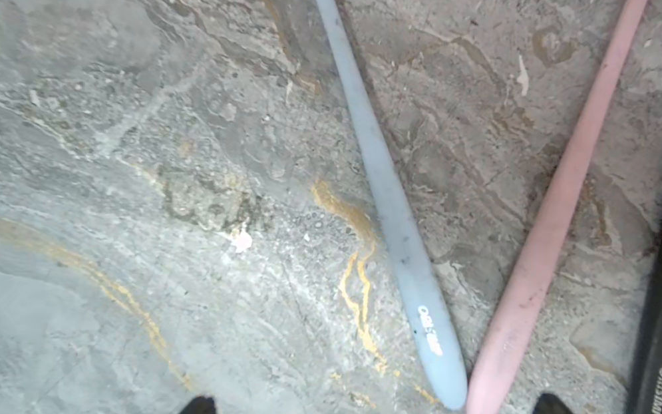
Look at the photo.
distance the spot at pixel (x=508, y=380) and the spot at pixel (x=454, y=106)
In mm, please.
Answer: 96 millimeters
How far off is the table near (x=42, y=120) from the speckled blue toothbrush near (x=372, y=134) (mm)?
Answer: 128 millimeters
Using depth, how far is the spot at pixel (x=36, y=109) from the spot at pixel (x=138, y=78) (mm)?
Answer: 43 millimeters
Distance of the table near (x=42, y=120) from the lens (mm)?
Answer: 184 millimeters
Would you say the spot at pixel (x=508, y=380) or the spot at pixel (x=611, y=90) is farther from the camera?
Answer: the spot at pixel (x=508, y=380)
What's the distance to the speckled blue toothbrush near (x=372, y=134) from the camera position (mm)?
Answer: 161 millimeters
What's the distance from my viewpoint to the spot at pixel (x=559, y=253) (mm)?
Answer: 160 millimeters
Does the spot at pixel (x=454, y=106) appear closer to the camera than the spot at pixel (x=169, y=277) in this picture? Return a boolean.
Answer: true
